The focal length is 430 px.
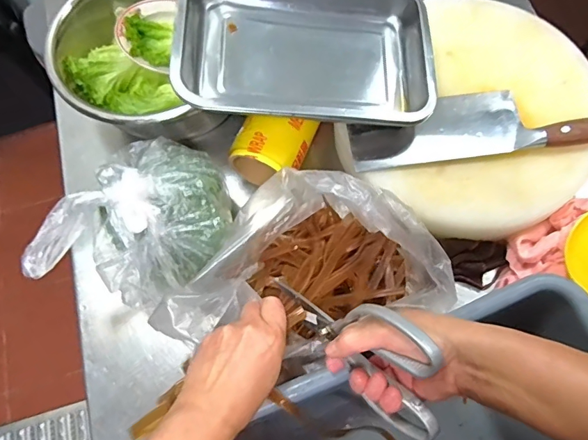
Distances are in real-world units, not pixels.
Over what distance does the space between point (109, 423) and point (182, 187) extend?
0.31 metres

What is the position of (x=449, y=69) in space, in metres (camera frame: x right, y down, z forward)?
(0.221, -0.212, 0.601)

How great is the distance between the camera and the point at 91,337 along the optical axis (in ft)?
1.89

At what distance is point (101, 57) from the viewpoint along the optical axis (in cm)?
65.5

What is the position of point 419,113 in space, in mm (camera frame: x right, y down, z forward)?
(155, -129, 519)

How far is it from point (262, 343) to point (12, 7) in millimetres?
1421

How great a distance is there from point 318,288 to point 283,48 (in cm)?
34.1

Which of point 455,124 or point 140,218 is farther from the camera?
point 455,124

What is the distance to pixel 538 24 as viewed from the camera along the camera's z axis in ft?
1.98

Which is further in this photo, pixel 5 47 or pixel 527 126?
pixel 5 47

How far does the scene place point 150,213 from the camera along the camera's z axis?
17.70 inches

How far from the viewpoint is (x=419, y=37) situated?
1.829ft

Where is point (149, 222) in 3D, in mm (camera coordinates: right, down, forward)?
(-140, 4, 449)

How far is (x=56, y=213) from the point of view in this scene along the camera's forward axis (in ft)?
1.48

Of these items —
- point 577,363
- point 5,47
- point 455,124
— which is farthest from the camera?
point 5,47

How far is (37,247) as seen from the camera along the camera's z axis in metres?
0.46

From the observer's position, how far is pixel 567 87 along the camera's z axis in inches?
22.66

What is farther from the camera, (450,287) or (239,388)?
(450,287)

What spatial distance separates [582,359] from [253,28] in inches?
20.78

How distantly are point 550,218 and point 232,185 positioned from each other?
0.47 metres

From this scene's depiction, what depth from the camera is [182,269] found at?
0.51 meters

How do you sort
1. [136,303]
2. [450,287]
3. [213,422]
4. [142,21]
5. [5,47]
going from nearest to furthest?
[213,422] → [450,287] → [136,303] → [142,21] → [5,47]

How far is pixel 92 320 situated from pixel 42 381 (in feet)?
3.24
